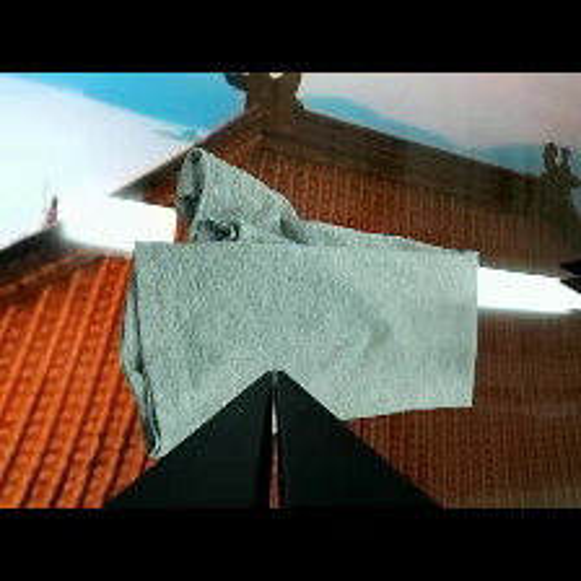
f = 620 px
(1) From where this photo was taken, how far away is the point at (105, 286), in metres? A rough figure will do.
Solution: 0.41 metres
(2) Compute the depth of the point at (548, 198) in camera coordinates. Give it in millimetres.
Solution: 636 millimetres
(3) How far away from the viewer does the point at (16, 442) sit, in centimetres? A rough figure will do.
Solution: 38 centimetres
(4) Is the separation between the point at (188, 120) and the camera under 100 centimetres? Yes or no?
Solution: yes
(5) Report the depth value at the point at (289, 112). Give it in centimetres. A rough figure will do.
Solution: 48 centimetres
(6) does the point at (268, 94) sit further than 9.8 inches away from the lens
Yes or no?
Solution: yes
